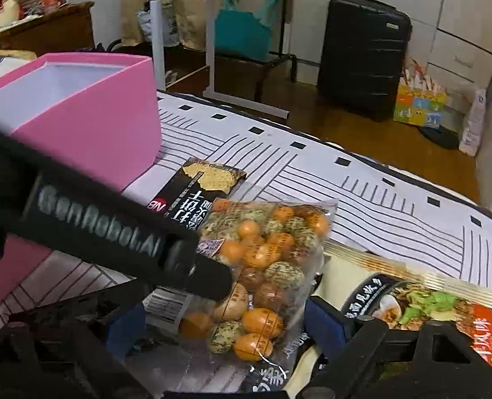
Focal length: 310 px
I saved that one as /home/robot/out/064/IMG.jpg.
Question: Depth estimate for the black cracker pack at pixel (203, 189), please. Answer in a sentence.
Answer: The black cracker pack at pixel (203, 189) is at a depth of 27.5 centimeters.

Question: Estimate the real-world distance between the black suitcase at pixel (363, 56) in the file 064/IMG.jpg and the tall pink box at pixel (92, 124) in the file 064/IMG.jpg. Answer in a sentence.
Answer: The actual distance between the black suitcase at pixel (363, 56) in the file 064/IMG.jpg and the tall pink box at pixel (92, 124) in the file 064/IMG.jpg is close to 127.2 centimeters.

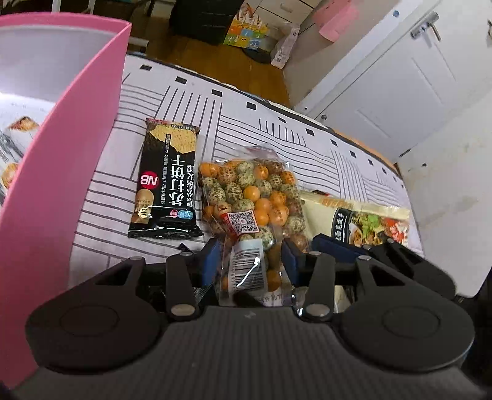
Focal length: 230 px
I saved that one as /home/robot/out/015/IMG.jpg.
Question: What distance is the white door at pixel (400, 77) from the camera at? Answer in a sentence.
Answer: The distance from the camera to the white door at pixel (400, 77) is 94.5 centimeters.

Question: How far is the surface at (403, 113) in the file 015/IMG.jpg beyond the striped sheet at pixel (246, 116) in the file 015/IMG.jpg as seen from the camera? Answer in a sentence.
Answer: The camera's distance to the surface at (403, 113) in the file 015/IMG.jpg is greater than its distance to the striped sheet at pixel (246, 116) in the file 015/IMG.jpg by 83.8 centimeters.

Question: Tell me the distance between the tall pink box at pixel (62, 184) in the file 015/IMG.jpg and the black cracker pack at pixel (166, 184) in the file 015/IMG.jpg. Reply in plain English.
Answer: Straight-line distance, the tall pink box at pixel (62, 184) in the file 015/IMG.jpg to the black cracker pack at pixel (166, 184) in the file 015/IMG.jpg: 9.7 centimeters.

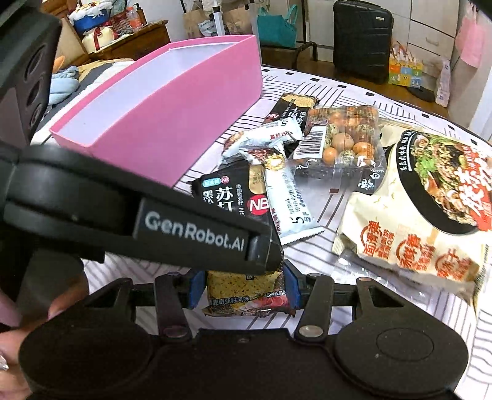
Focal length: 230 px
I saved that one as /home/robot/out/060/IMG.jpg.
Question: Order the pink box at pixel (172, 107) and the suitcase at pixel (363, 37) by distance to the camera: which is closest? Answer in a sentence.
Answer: The nearer to the camera, of the pink box at pixel (172, 107) and the suitcase at pixel (363, 37), is the pink box.

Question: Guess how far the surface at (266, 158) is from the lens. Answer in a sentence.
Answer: The surface at (266, 158) appears at a camera distance of 20.8 centimeters.

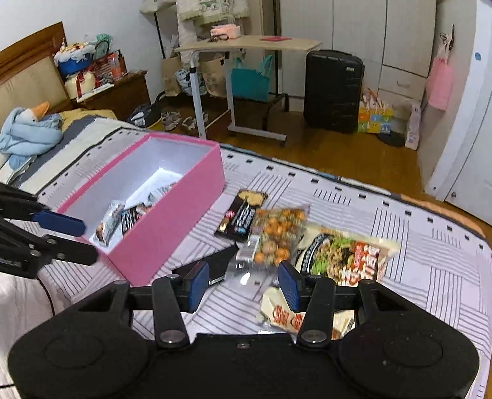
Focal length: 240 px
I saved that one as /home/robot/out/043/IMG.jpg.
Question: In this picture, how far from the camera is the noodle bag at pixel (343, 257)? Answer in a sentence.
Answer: The noodle bag at pixel (343, 257) sits 28.3 centimeters from the camera.

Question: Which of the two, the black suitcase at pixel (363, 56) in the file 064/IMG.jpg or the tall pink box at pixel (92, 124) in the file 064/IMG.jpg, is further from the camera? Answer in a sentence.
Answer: When the black suitcase at pixel (363, 56) in the file 064/IMG.jpg and the tall pink box at pixel (92, 124) in the file 064/IMG.jpg are compared by camera distance, the farther is the black suitcase.

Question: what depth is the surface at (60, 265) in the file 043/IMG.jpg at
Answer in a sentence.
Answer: Looking through the camera, the surface at (60, 265) in the file 043/IMG.jpg is about 38.1 centimeters away.

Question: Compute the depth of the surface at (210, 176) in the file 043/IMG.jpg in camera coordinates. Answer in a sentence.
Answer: The range from the camera to the surface at (210, 176) in the file 043/IMG.jpg is 44.7 centimeters.

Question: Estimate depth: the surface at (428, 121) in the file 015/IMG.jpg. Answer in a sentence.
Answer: The z-distance from the camera to the surface at (428, 121) in the file 015/IMG.jpg is 116.6 centimeters.

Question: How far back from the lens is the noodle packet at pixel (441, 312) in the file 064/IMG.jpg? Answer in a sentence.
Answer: The distance from the camera to the noodle packet at pixel (441, 312) in the file 064/IMG.jpg is 12.2 centimeters.

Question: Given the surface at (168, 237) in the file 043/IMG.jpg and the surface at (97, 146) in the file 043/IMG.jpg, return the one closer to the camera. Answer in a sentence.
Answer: The surface at (168, 237) in the file 043/IMG.jpg and the surface at (97, 146) in the file 043/IMG.jpg differ in depth, and the closer of them is the surface at (168, 237) in the file 043/IMG.jpg.

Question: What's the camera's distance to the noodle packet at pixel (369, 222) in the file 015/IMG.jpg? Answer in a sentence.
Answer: From the lens, the noodle packet at pixel (369, 222) in the file 015/IMG.jpg is about 20.7 centimeters away.

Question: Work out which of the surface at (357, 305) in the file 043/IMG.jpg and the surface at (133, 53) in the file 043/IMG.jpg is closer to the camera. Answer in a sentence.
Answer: Looking at the surface at (357, 305) in the file 043/IMG.jpg and the surface at (133, 53) in the file 043/IMG.jpg, what sits nearer the lens is the surface at (357, 305) in the file 043/IMG.jpg.

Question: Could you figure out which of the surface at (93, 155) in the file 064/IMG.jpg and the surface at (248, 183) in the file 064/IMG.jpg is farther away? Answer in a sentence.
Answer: For the surface at (93, 155) in the file 064/IMG.jpg versus the surface at (248, 183) in the file 064/IMG.jpg, the deeper object is the surface at (248, 183) in the file 064/IMG.jpg.

